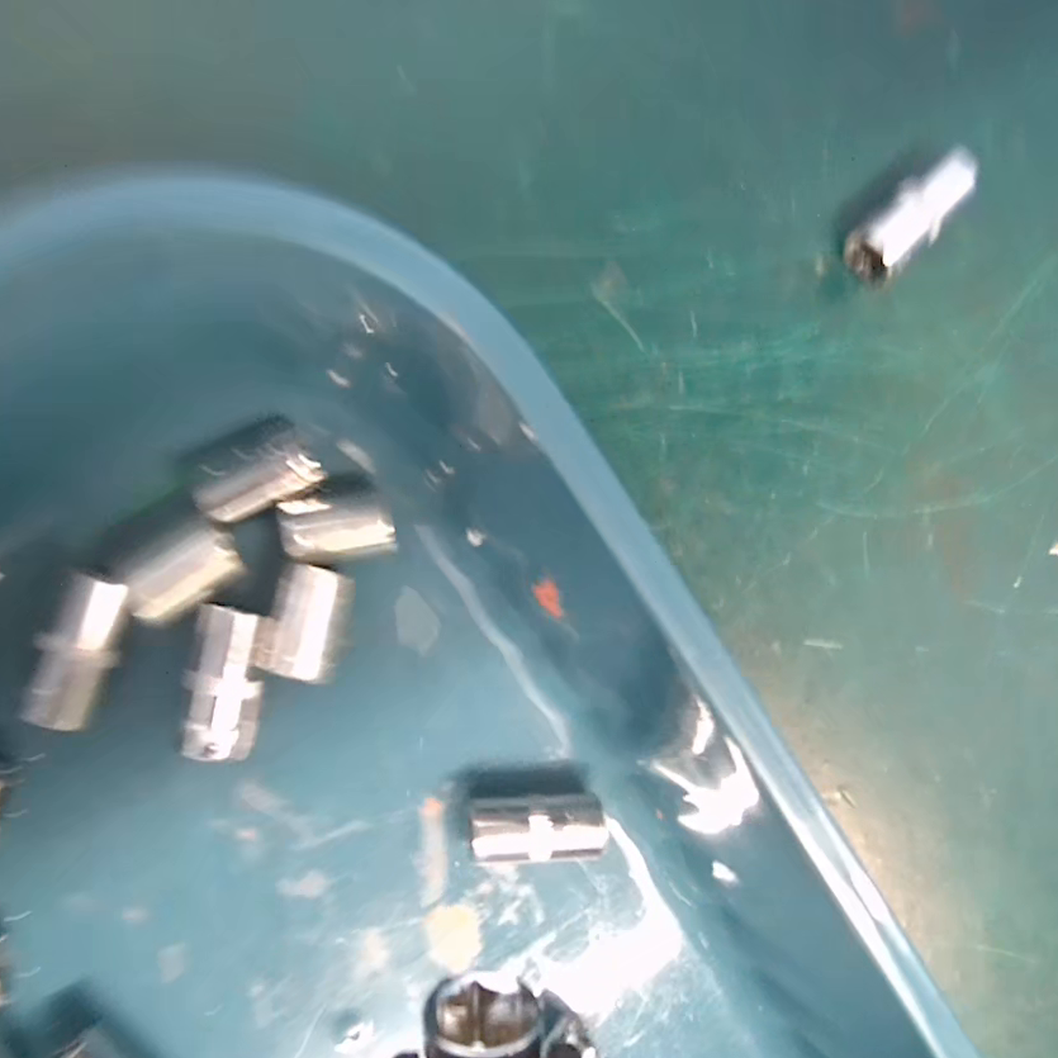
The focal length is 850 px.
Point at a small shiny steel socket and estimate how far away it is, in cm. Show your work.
Location: (316, 596)
Edges: (293, 680), (321, 567)
Apparent span = sqrt((321 - 293)**2 + (680 - 567)**2) = 116 px
Physical span ~ 2.0 cm
Distance = focal length * physical span / apparent span = 850 * 2.0 / 116 = 14.7 cm
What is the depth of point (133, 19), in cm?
15.7
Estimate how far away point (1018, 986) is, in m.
0.193
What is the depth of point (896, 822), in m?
0.187
